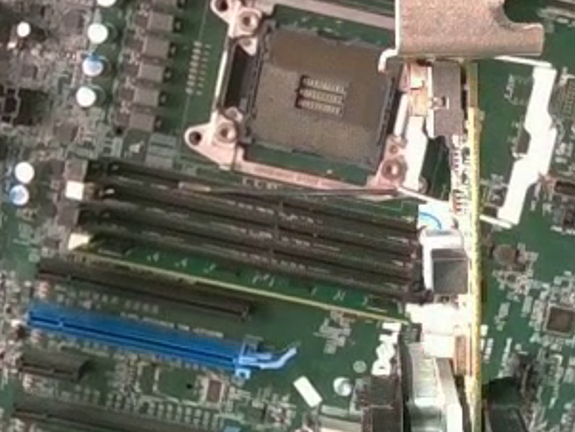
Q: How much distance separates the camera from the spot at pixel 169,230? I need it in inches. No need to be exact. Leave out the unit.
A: 13
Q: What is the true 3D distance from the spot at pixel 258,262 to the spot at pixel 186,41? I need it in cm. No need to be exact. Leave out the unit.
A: 10
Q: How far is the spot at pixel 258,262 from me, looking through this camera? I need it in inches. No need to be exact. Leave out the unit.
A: 13
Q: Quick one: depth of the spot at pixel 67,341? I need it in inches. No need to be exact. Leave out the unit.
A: 13
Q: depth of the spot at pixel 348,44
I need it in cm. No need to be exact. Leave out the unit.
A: 31
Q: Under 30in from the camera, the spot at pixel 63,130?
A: yes
